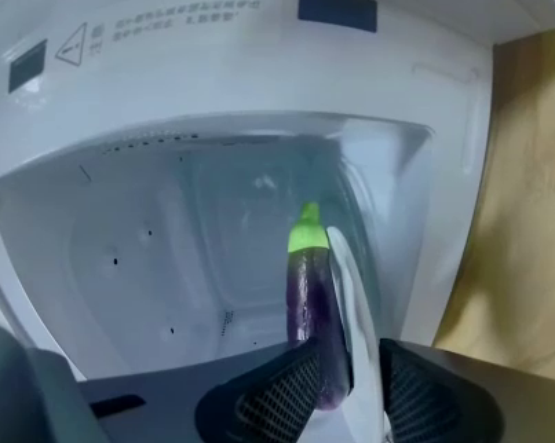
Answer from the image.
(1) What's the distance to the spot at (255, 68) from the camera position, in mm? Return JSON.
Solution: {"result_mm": 49}
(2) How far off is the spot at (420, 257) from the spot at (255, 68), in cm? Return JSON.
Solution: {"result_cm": 8.7}
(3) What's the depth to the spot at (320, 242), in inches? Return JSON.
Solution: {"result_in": 5.1}
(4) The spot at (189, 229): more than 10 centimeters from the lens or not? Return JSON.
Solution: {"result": true}
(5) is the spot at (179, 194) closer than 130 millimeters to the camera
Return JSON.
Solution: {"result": false}
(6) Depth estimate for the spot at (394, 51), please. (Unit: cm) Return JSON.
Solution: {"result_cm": 4.6}
